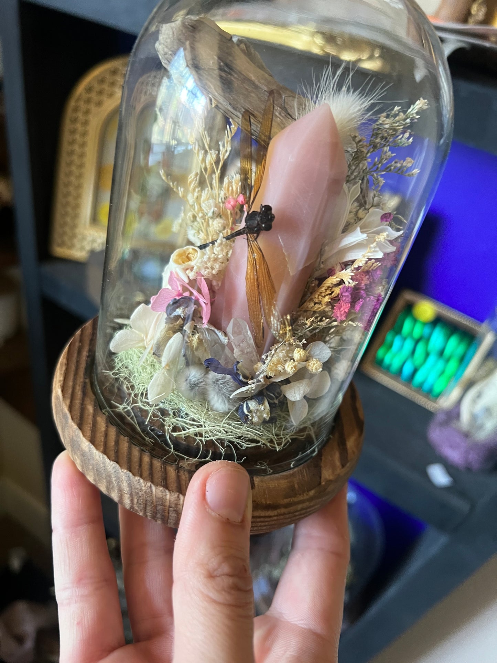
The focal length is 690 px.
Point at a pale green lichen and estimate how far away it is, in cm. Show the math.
Pixel: (196, 412)
Edge pixels: (110, 374), (313, 437)
Size in pixels = sqrt((313 - 110)^2 + (437 - 374)^2) = 213 px
Actual size ≈ 7.3 cm
Depth = focal length * actual size / size in pixels = 690 * 7.3 / 213 = 23.6 cm
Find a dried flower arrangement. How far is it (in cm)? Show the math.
Pixel: (309, 335)
Edge pixels: (177, 436), (421, 99)
Size in pixels = sqrt((421 - 177)^2 + (436 - 99)^2) = 416 px
Actual size ≈ 13.6 cm
Depth = focal length * actual size / size in pixels = 690 * 13.6 / 416 = 22.6 cm
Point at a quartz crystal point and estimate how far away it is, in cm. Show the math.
Pixel: (294, 211)
Edge pixels: (260, 349), (330, 110)
Size in pixels = sqrt((330 - 260)^2 + (349 - 110)^2) = 249 px
Actual size ≈ 7.6 cm
Depth = focal length * actual size / size in pixels = 690 * 7.6 / 249 = 21.1 cm
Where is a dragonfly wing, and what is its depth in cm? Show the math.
Pixel: (253, 290)
Edge pixels: (249, 235), (258, 346)
Size in pixels = sqrt((258 - 249)^2 + (346 - 235)^2) = 111 px
Actual size ≈ 3.5 cm
Depth = focal length * actual size / size in pixels = 690 * 3.5 / 111 = 21.8 cm
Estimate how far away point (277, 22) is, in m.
0.227
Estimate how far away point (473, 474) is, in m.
0.336
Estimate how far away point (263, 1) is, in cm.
23.0
